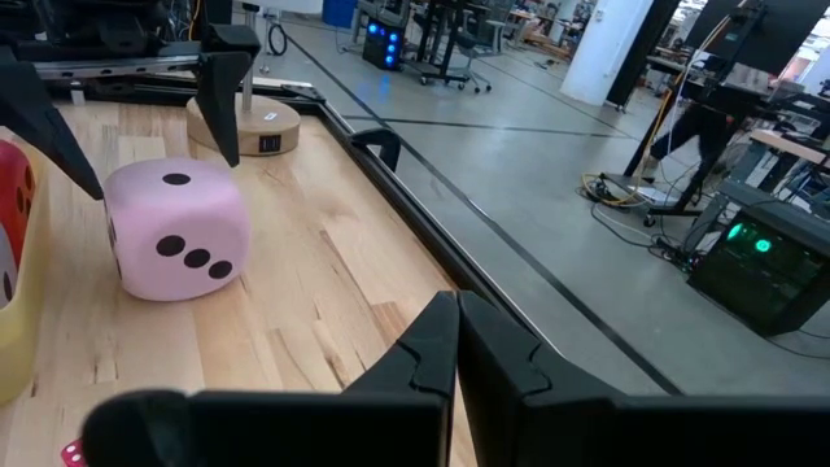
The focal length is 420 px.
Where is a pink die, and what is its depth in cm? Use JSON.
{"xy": [177, 215], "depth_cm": 26.6}
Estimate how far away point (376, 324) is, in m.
0.34
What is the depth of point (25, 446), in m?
0.21
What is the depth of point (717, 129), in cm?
284.1
